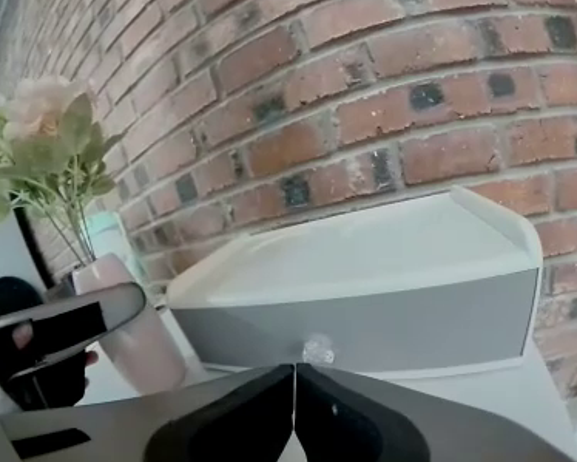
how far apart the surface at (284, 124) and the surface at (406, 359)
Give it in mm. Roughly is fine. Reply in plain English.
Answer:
roughly 267 millimeters
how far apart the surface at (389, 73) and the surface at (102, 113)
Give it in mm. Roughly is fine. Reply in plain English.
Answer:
roughly 513 millimeters
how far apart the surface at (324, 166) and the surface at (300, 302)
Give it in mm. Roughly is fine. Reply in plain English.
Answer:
roughly 190 millimeters
